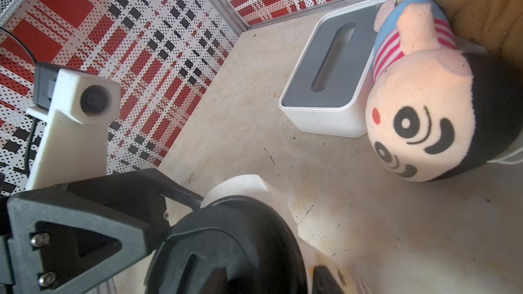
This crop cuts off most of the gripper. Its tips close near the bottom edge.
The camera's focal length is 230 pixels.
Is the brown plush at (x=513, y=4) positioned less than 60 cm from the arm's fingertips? Yes
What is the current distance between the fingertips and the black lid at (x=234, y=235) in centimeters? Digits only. 2.4
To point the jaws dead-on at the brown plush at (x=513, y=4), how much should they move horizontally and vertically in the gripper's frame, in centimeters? right by 18.4, up by 10.6
